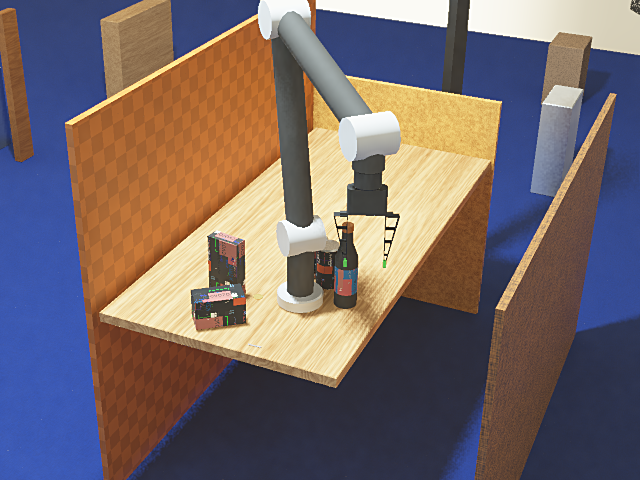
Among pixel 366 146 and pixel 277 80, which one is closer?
pixel 366 146

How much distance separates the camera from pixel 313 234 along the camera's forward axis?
249.9 cm

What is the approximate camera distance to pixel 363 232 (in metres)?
2.968

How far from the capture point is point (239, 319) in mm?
2524

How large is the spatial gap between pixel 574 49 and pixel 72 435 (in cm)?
353.1

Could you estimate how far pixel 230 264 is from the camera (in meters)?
2.595

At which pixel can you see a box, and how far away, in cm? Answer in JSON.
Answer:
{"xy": [226, 260], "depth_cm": 259.7}

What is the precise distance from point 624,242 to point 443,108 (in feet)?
4.174

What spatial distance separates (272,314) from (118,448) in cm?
65.6

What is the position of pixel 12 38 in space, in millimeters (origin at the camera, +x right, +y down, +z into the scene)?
(-1389, -910, 4563)

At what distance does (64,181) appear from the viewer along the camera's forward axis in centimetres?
464.5

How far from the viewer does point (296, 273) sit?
2551 millimetres

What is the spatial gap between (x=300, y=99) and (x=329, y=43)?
165.15 inches

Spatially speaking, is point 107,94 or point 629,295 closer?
point 629,295

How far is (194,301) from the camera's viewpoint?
2.474m

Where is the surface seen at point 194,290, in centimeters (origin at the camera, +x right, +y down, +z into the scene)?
(-31.3, 12.6, 251.9)

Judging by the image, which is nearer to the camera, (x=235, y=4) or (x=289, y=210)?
(x=289, y=210)

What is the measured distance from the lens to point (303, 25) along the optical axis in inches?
90.48
